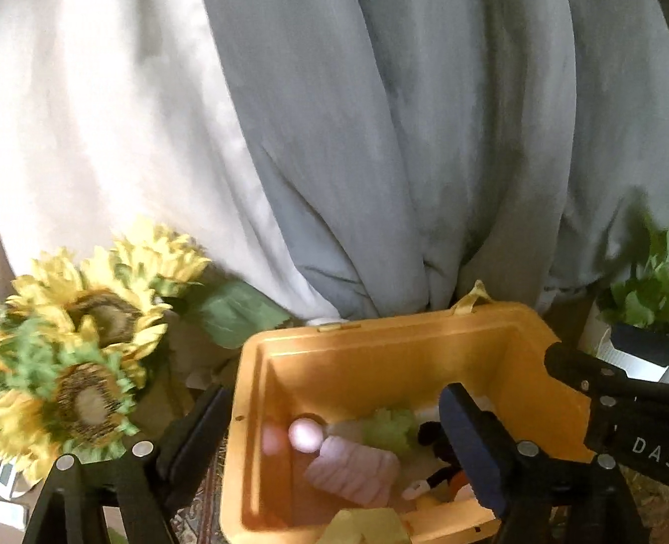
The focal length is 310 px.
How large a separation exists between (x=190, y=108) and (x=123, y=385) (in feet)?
0.815

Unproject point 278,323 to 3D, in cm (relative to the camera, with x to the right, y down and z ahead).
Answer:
(-5.5, 4.9, 29.1)

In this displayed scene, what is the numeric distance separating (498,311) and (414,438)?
0.160 m

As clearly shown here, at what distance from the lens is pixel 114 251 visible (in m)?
0.193

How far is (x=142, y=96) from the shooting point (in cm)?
19.1

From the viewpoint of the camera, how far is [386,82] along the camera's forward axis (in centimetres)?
22.3

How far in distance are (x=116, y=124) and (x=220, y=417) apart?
0.276m

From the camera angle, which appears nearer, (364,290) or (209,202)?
(209,202)

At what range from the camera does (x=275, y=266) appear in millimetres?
348

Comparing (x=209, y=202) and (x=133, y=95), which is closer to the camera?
(x=133, y=95)

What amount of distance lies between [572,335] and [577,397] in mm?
225

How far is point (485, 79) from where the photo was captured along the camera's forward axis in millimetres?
229

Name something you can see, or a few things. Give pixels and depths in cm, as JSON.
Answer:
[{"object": "pink ball", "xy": [304, 435], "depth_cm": 27.2}, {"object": "green fuzzy toy", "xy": [388, 426], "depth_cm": 27.5}, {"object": "yellow bin", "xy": [388, 359], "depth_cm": 28.3}, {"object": "pale yellow cloth", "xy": [358, 534], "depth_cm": 11.1}]

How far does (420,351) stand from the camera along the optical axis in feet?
0.928

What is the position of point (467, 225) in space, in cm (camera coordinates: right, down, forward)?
(14.0, -5.2, 30.2)

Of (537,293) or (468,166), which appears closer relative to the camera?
(468,166)

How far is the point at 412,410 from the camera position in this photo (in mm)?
327

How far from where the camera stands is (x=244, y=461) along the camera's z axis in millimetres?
161
